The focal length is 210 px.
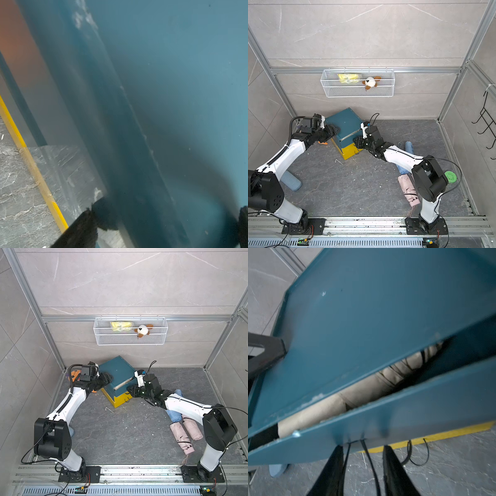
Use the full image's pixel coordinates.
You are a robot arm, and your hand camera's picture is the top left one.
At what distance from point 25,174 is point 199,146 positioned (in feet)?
0.74

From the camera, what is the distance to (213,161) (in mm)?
84

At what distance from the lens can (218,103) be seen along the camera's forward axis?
89 millimetres

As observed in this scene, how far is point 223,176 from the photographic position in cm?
8.6

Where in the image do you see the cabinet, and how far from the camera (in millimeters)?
(193, 54), 82 millimeters

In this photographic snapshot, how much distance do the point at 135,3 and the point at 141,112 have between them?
0.04m

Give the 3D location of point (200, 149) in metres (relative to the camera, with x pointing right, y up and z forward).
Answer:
(0.031, -0.010, 0.081)

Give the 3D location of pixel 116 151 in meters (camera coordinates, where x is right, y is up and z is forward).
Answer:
(-0.002, -0.007, 0.061)

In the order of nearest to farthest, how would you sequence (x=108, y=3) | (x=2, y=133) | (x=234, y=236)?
(x=108, y=3), (x=234, y=236), (x=2, y=133)

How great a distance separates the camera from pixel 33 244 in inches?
10.16

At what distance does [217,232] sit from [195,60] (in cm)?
6.6

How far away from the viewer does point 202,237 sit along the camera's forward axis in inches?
3.10

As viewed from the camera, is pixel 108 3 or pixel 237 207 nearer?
pixel 108 3

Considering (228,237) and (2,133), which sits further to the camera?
(2,133)

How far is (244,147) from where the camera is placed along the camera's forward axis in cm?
9.6

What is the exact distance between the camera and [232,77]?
9.5cm

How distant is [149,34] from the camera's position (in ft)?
0.24
